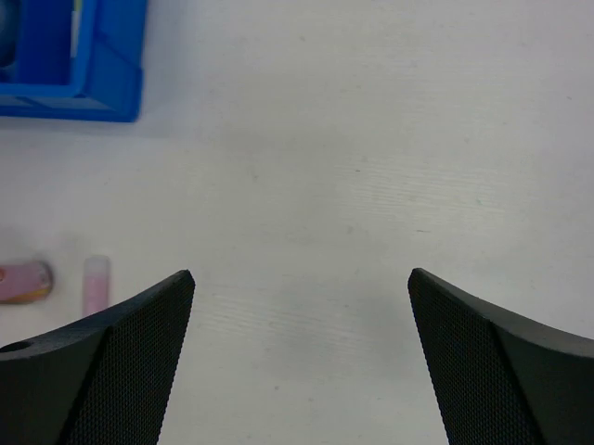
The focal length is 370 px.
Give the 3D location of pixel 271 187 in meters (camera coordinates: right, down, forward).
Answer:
(-0.031, -0.038, 0.345)

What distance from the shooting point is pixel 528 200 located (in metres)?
0.306

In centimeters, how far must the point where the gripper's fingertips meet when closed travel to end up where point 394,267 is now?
19.2

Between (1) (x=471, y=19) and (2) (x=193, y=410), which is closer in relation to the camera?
(1) (x=471, y=19)

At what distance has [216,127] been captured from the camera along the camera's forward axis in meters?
0.357

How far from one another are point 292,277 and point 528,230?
20.7 cm

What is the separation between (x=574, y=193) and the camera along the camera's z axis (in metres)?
0.300

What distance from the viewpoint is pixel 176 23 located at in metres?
0.368

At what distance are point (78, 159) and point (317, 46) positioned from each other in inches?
10.77

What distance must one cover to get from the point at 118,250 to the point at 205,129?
0.500ft

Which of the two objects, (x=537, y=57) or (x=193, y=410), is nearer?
(x=537, y=57)

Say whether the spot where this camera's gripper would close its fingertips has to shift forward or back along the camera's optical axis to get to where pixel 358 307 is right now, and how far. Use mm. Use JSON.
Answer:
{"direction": "forward", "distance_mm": 177}

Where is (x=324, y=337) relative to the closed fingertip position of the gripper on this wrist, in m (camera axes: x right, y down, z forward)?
(0.019, 0.082, 0.182)

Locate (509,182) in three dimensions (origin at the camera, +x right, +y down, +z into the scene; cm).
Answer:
(17.4, -3.9, 30.9)

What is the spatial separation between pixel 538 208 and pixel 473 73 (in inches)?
5.07

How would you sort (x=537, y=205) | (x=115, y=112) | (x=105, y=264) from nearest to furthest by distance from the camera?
(x=537, y=205) < (x=115, y=112) < (x=105, y=264)

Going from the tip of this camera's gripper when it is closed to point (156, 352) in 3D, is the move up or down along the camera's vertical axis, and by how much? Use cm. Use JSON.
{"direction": "down", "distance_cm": 2.1}

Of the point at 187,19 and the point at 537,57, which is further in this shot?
the point at 187,19

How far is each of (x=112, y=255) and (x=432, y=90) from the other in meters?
0.348

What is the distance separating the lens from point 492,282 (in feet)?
1.012

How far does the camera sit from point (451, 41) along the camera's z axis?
1.053ft

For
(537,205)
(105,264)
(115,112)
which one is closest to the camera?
(537,205)

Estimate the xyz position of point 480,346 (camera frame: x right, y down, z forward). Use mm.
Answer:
(44, 29, 90)

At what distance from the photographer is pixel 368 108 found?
0.332 meters

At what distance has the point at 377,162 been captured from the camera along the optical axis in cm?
32.9

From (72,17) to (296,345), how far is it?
40.2 cm

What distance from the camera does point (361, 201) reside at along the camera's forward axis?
1.082 feet
